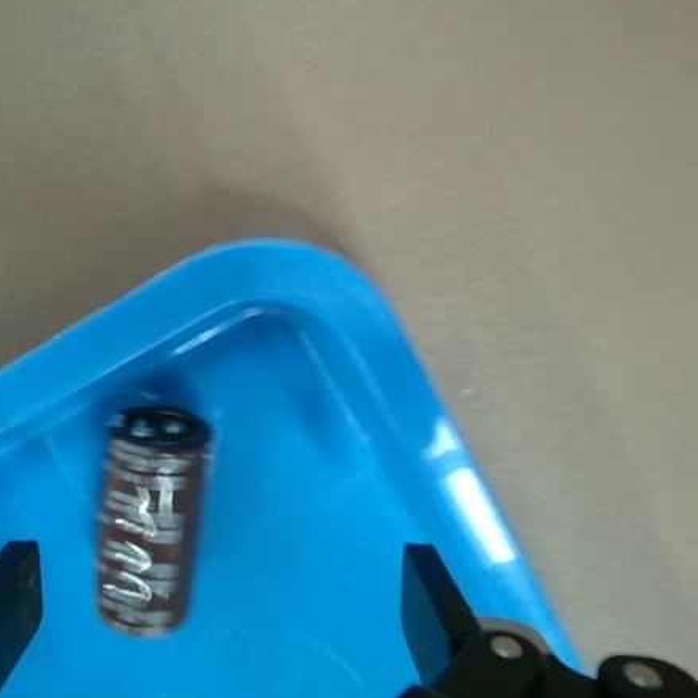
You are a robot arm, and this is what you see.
I'm about to grab the dark brown electrolytic capacitor @ (x=154, y=466). How wide is it?
(a) 0.027 metres
(b) 0.016 metres
(c) 0.045 metres
(d) 0.077 metres
a
How much length does the dark brown electrolytic capacitor @ (x=154, y=466) have?
(a) 0.127 metres
(b) 0.091 metres
(c) 0.046 metres
(d) 0.065 metres
d
